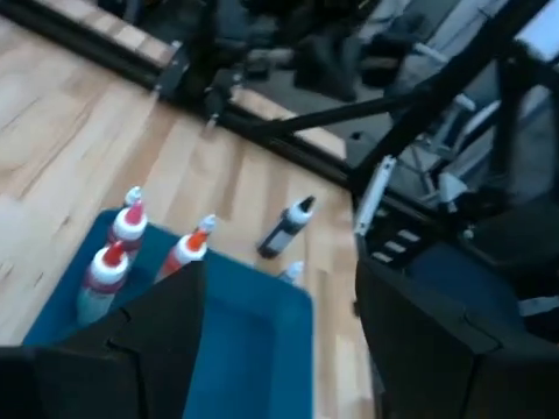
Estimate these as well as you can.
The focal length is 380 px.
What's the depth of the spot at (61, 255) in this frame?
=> 38.4 centimetres
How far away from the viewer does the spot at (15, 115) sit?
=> 46.7 centimetres
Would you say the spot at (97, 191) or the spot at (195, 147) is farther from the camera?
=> The spot at (195, 147)
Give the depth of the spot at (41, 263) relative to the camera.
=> 36.8 centimetres
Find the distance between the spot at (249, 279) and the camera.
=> 43.6 centimetres
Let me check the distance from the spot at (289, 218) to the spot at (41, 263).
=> 29.1 centimetres
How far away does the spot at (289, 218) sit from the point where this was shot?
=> 49.5 centimetres
